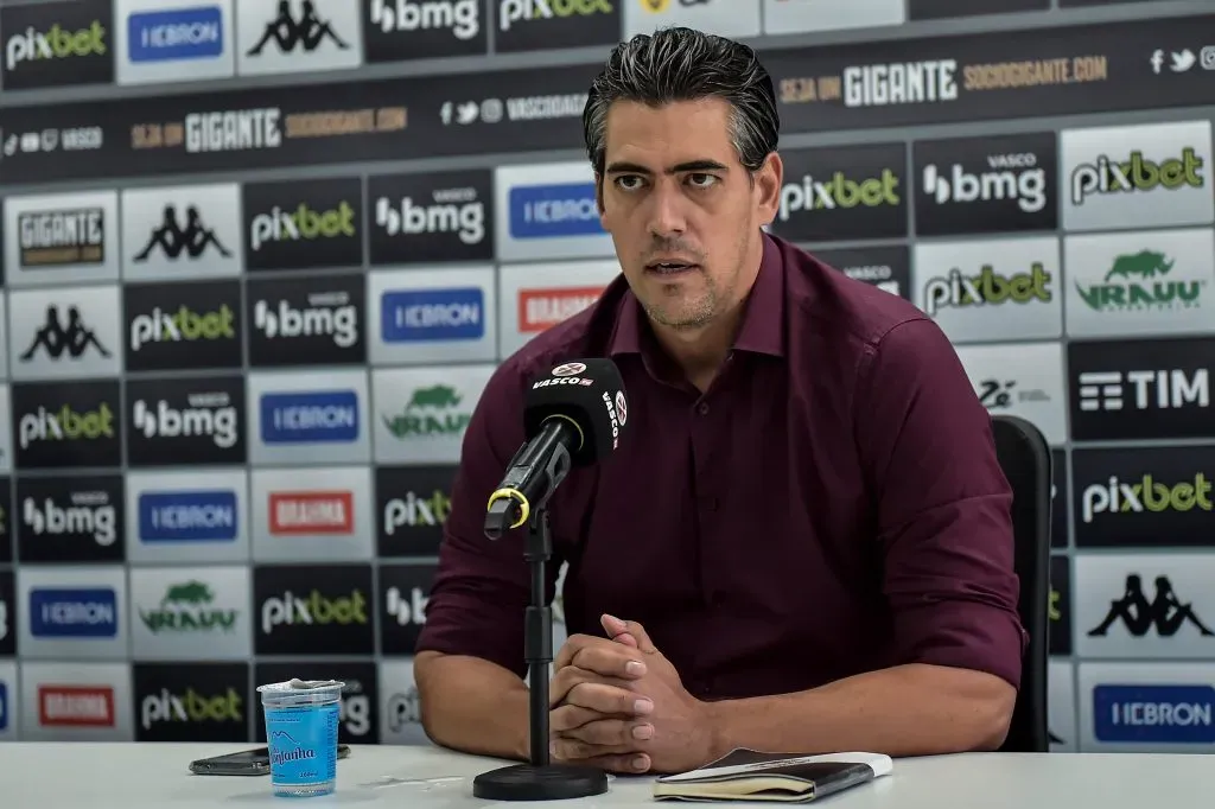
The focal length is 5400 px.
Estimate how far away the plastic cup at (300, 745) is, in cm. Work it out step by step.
Edge pixels: (302, 680), (302, 797)
Actual size across the line of sight ≈ 7.7 cm
Size in pixels = 797 − 680 = 117 px
Distance from the camera = focal length × actual size ÷ size in pixels = 5400 × 7.7 ÷ 117 = 355.4 cm
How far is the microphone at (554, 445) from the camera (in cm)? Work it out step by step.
Edge pixels: (581, 359), (520, 528)
Actual size across the line of sight ≈ 11.8 cm
Size in pixels = √((581 − 520)² + (528 − 359)²) = 180 px
Distance from the camera = focal length × actual size ÷ size in pixels = 5400 × 11.8 ÷ 180 = 354.0 cm
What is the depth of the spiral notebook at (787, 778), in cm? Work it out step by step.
Edge pixels: (662, 777), (873, 780)
Actual size across the line of sight ≈ 13.8 cm
Size in pixels = √((873 − 662)² + (780 − 777)²) = 211 px
Distance from the camera = focal length × actual size ÷ size in pixels = 5400 × 13.8 ÷ 211 = 353.2 cm
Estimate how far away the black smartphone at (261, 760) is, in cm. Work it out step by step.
Edge pixels: (193, 773), (348, 746)
Actual size across the line of sight ≈ 10.7 cm
Size in pixels = √((348 − 193)² + (773 − 746)²) = 157 px
Distance from the camera = focal length × actual size ÷ size in pixels = 5400 × 10.7 ÷ 157 = 368.0 cm
